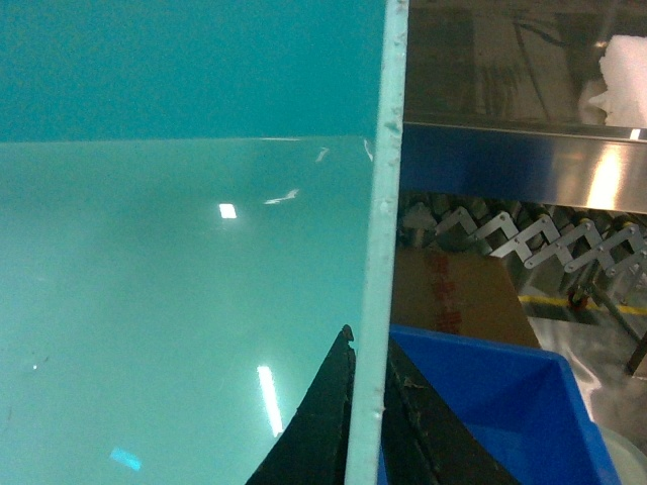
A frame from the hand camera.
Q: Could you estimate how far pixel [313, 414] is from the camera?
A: approximately 71 millimeters
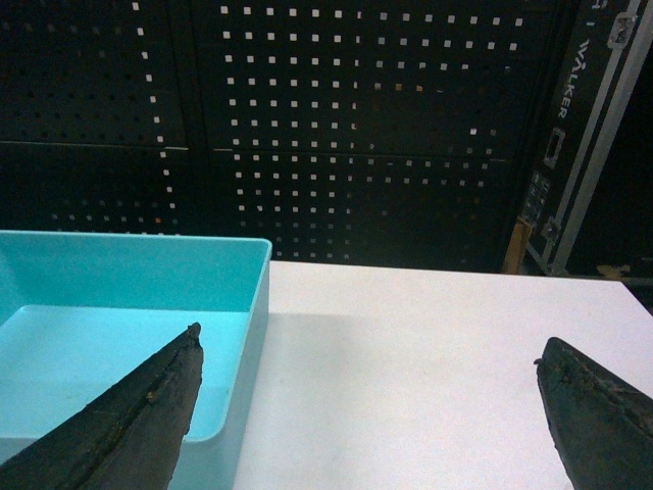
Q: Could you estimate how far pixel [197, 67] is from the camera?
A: approximately 724 millimeters
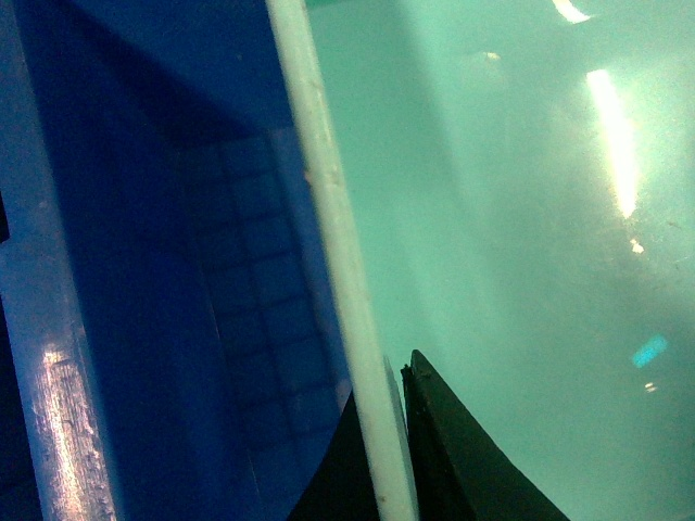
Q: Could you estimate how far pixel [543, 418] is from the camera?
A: approximately 152 millimeters
